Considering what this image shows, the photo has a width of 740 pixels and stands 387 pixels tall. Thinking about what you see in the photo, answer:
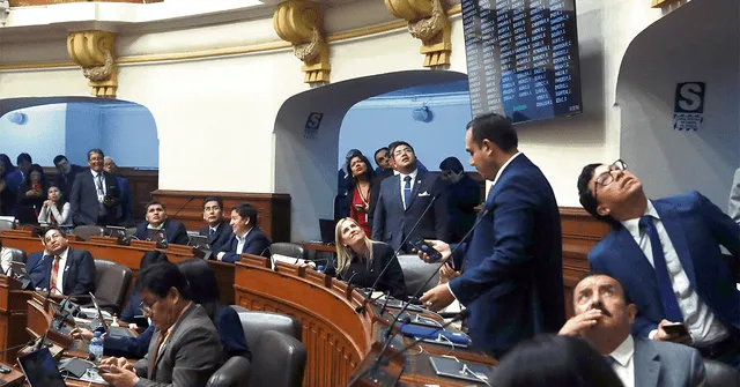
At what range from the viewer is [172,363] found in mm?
3016

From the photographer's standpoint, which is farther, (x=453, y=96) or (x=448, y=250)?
(x=453, y=96)

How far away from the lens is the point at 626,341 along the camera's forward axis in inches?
85.8

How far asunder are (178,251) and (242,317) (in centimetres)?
306

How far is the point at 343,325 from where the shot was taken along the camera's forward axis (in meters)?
3.97

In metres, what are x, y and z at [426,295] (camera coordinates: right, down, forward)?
(0.17, 0.31, 2.70)

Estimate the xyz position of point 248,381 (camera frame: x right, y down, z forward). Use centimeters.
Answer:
(-40, 62, 296)

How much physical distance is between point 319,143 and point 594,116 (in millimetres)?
4392

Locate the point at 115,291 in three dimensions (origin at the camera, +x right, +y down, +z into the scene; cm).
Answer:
(-168, 65, 586)

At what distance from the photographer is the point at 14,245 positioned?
8.16m

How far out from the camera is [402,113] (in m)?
11.7

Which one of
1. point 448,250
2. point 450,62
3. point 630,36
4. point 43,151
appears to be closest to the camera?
point 448,250

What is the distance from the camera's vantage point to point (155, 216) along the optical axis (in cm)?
740

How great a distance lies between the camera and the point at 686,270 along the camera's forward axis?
2.63 m

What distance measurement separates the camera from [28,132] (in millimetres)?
13828

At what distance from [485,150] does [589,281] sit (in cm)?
69

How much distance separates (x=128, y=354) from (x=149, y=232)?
11.7 feet

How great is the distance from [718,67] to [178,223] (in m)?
4.53

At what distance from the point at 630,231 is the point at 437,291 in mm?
622

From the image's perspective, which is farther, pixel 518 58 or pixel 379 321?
pixel 518 58

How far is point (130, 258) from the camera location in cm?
700

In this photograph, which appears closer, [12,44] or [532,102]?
[532,102]

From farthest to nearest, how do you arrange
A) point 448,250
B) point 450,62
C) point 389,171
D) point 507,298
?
point 389,171 > point 450,62 > point 448,250 > point 507,298
